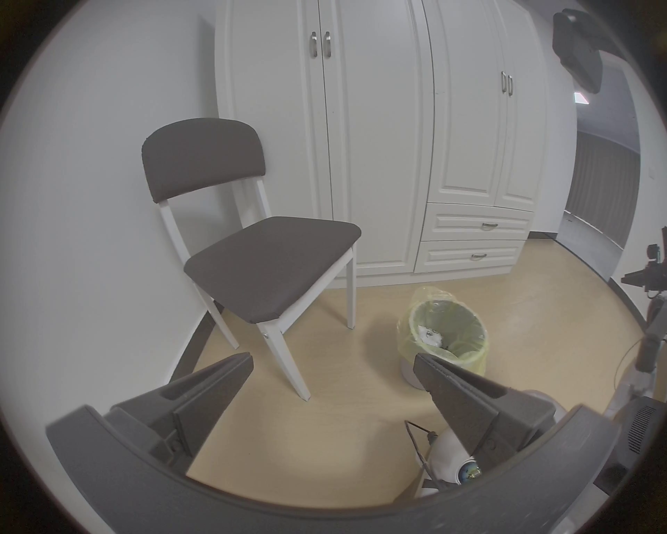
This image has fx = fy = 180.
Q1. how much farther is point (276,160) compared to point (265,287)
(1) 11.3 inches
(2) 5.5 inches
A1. (1) 11.3 inches

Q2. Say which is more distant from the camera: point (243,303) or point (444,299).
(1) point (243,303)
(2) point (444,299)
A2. (2) point (444,299)

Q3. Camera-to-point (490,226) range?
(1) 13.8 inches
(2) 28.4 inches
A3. (2) 28.4 inches

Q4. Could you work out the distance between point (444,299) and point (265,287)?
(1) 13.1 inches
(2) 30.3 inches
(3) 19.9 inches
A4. (3) 19.9 inches

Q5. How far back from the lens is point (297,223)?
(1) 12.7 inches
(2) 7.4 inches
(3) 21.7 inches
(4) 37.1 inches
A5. (3) 21.7 inches

